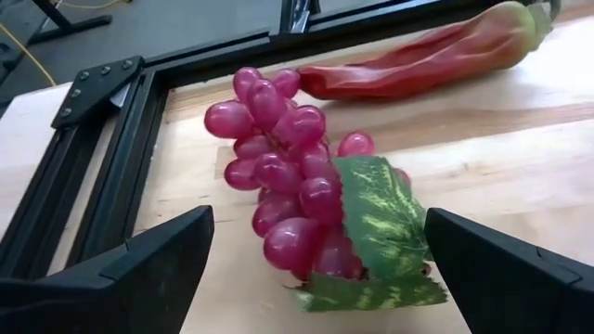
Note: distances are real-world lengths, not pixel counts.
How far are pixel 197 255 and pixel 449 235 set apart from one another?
0.255 feet

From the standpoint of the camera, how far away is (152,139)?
8.21 inches

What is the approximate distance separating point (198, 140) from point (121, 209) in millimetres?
63

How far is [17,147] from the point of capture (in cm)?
25.1

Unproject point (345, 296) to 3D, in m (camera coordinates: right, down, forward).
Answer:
(0.016, 0.044, 0.103)

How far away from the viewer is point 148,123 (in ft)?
0.694

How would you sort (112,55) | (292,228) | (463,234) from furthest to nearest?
(112,55)
(292,228)
(463,234)

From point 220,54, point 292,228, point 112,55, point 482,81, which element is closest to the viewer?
point 292,228

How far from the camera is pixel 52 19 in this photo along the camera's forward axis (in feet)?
7.204

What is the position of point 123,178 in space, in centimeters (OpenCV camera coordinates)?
(-10.6, 0.6, 18.1)

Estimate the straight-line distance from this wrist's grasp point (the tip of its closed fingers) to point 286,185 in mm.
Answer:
30

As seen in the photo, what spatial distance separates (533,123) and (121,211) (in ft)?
0.758

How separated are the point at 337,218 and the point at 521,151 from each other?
0.104m

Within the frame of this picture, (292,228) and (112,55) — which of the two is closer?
(292,228)

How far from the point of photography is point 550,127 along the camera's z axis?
151 millimetres

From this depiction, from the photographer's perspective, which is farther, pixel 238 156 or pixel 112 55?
pixel 112 55

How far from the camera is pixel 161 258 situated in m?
0.072

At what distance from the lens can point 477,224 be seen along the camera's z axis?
0.294 feet

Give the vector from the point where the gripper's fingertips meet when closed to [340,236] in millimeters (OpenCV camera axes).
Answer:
(6, 7, 7)

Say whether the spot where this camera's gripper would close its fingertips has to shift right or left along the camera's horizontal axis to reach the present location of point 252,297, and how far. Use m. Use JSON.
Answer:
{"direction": "left", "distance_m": 0.032}

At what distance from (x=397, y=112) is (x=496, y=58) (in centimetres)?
5.5

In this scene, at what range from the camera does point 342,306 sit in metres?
0.106

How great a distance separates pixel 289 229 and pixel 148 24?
237.6cm

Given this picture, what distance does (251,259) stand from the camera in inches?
5.99

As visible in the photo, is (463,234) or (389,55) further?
(389,55)

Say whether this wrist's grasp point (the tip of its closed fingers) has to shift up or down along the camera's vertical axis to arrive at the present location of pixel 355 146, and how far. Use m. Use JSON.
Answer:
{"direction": "up", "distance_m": 0.030}

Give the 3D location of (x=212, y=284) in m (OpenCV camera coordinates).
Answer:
(-0.044, 0.058, 0.150)
